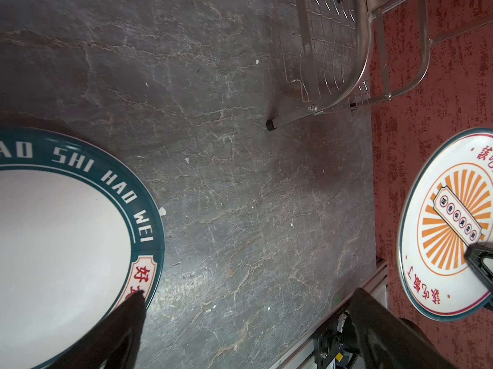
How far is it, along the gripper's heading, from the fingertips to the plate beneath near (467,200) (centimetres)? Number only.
12

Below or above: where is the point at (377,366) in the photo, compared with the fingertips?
Below.

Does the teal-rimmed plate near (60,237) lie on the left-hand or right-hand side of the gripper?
left

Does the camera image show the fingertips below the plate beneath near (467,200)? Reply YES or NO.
YES.

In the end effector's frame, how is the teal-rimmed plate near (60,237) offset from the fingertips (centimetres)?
15 to the left, then 2 down, then 6 forward

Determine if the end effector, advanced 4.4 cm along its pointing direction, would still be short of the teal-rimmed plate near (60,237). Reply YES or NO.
YES.

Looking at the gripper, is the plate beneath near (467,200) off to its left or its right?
right

